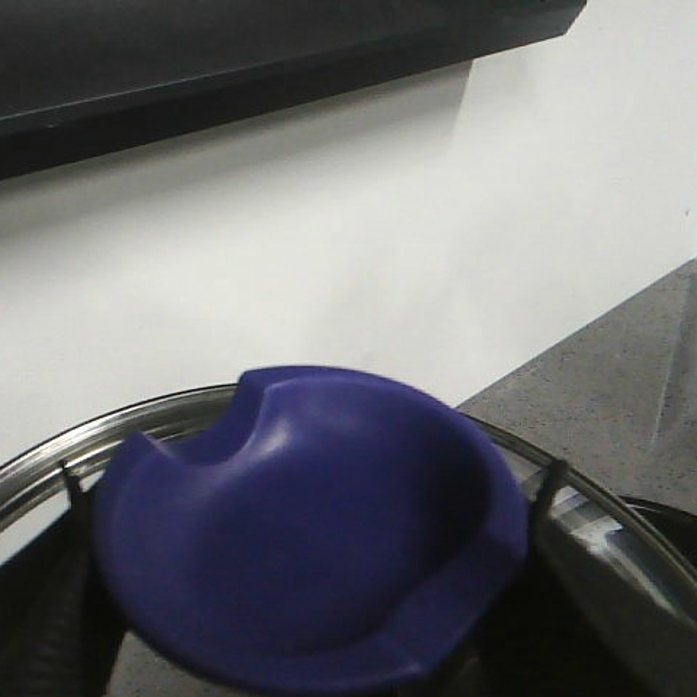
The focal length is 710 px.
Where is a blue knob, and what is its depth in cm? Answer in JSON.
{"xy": [312, 545], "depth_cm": 10.0}
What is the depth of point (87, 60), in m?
0.258
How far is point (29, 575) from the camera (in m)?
0.079
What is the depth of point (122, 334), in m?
0.371
